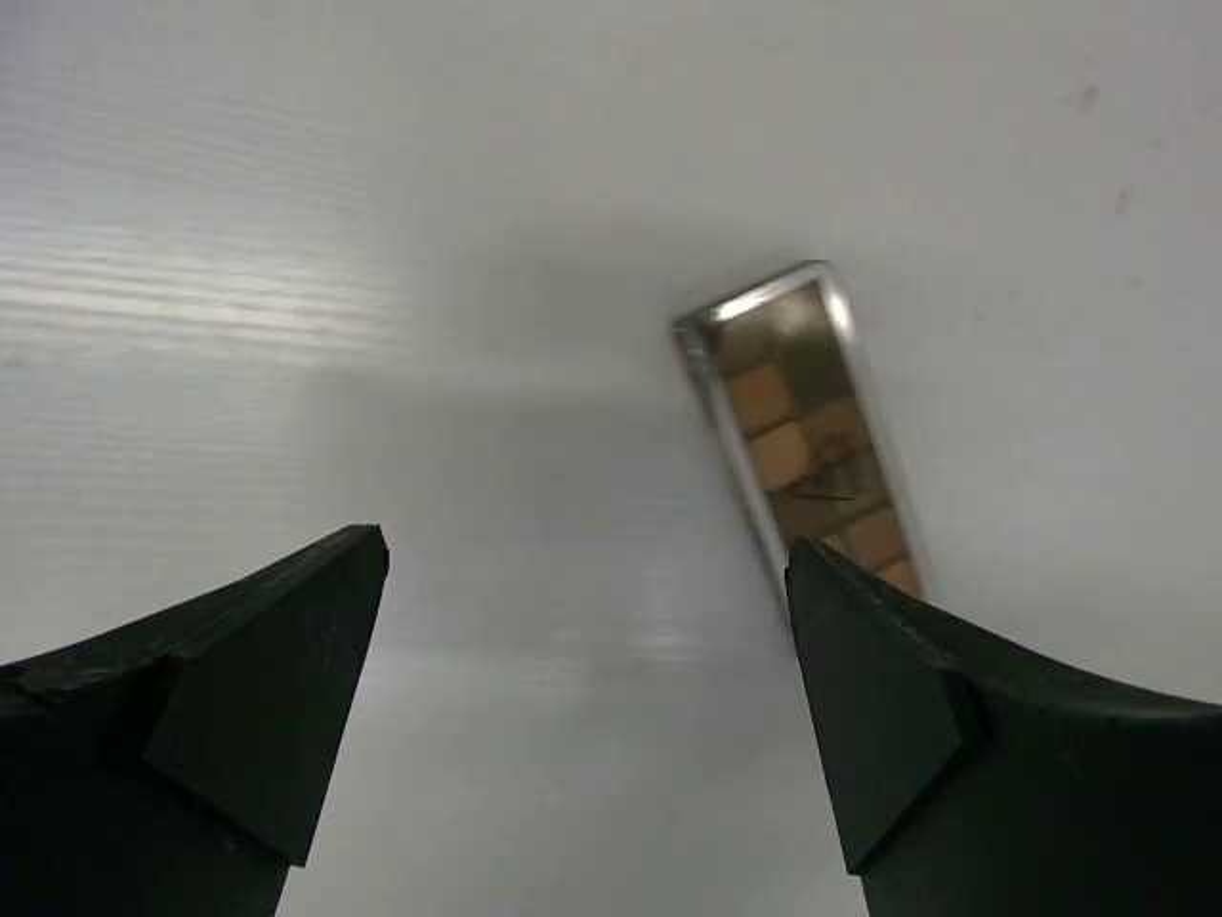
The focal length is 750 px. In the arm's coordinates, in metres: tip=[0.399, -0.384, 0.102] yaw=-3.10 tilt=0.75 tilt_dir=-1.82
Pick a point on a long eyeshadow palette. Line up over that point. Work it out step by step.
Long eyeshadow palette: at (766, 348)
Spot straight below the gripper: (521, 473)
Offset right in the image ≈ 0.077 m
Offset up in the image ≈ 0.038 m
Image right, in the arm's axes = (cos(yaw), sin(yaw)) = (cos(-3.10), sin(-3.10)) = (-0.999, -0.042)
Image up, in the arm's axes = (-sin(yaw), cos(yaw)) = (0.042, -0.999)
Move = offset right · image right + offset up · image up = 0.077 · (-0.999, -0.042) + 0.038 · (0.042, -0.999) = (-0.075, -0.041) m
Target = tip + move = (0.399, -0.384) + (-0.075, -0.041) = (0.324, -0.425) m
Distance to move = √((-0.075)² + (-0.041)²) = 0.085 m
Lined up already (within 0.02 m)? 0.085 ≥ 0.02, so no
